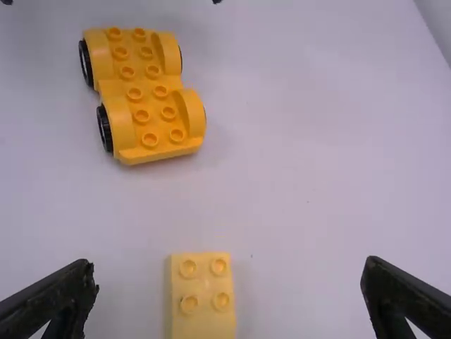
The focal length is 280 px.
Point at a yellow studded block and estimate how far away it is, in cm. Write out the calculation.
Pixel: (201, 313)
Edges: (169, 295), (233, 295)
Apparent span = 233 - 169 = 64 px
Real span ~ 3.2 cm
Depth = focal length * real span / apparent span = 280 * 3.2 / 64 = 14.0 cm
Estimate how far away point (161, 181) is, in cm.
17.2
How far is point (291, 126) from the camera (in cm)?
23.2
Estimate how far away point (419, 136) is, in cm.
29.6
